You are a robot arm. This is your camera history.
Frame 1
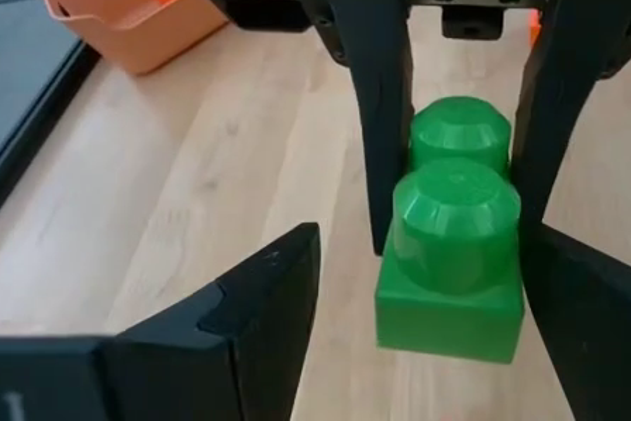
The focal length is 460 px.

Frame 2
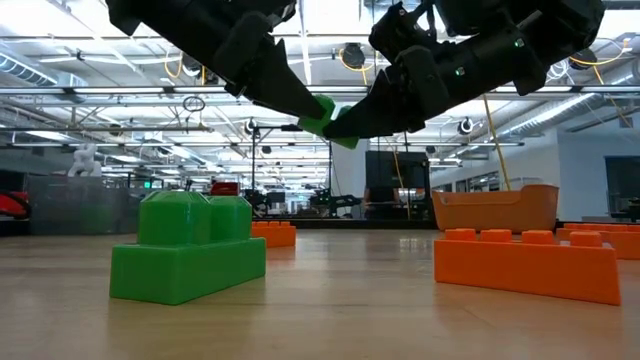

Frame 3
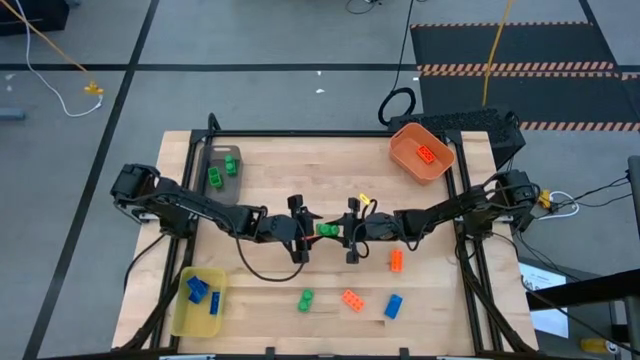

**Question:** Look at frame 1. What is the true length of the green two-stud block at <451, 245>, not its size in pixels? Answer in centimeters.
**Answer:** 6 centimeters

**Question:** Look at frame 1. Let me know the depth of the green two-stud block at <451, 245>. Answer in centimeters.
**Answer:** 9 centimeters

